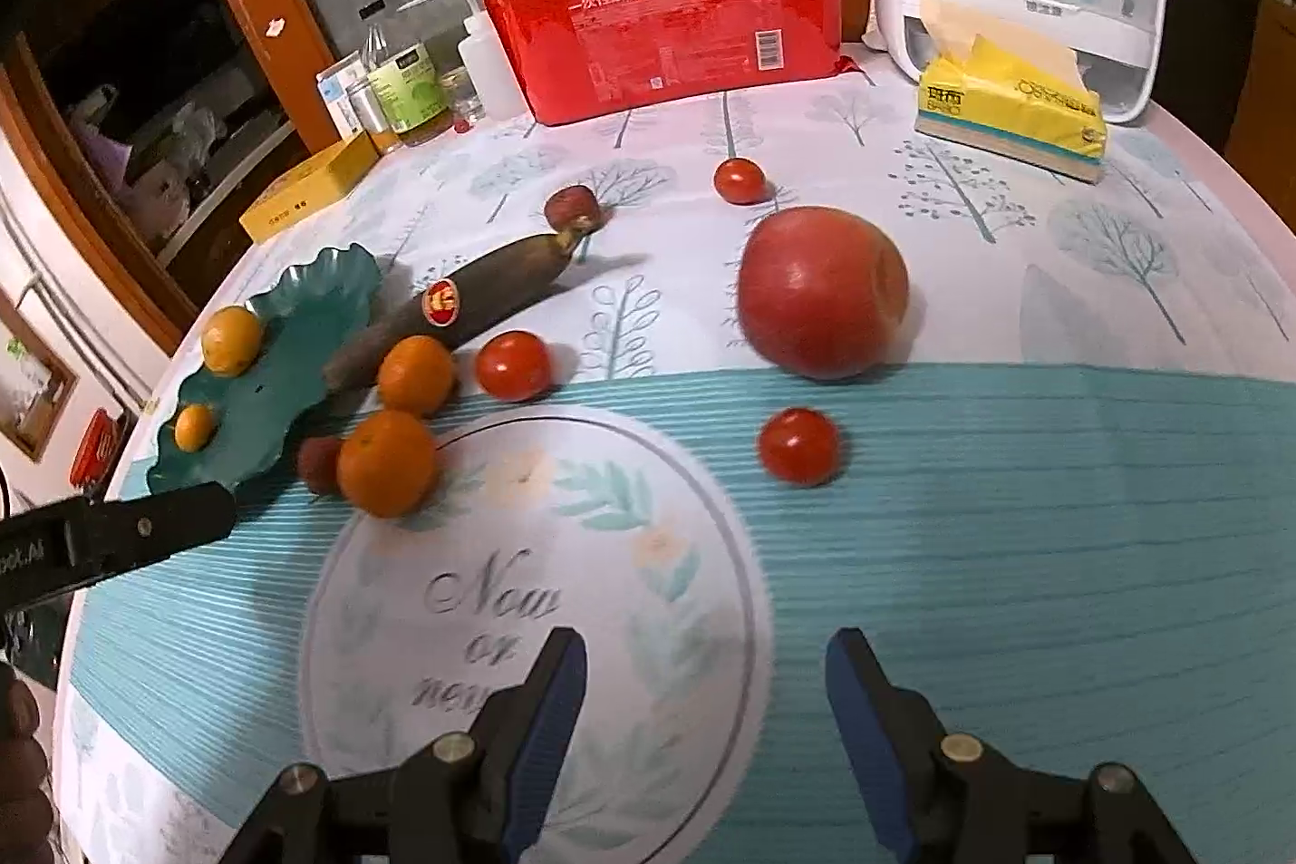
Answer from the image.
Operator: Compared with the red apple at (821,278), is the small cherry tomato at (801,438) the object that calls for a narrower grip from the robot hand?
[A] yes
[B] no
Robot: A
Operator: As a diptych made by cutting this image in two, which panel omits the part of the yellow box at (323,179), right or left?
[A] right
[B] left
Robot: A
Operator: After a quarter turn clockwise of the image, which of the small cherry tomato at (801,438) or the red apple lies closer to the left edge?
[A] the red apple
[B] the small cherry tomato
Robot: B
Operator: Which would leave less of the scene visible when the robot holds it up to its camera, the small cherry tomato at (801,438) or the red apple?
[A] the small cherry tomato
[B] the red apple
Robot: B
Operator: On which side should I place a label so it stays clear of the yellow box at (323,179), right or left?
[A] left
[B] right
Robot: B
